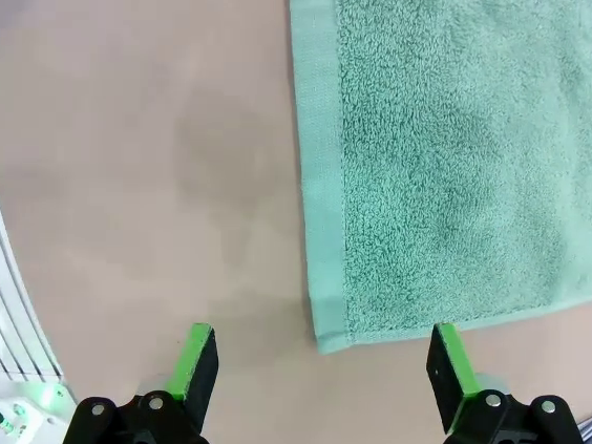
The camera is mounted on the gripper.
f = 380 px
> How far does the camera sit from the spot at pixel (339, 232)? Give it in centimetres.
About 16.7 centimetres
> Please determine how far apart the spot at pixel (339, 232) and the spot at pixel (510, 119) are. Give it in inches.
About 3.8 inches
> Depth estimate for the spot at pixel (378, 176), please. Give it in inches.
About 6.3 inches
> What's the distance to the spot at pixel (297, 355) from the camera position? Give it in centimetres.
About 19.0 centimetres
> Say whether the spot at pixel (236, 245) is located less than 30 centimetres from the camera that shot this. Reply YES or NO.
YES
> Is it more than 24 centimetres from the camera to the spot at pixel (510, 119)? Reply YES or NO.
NO
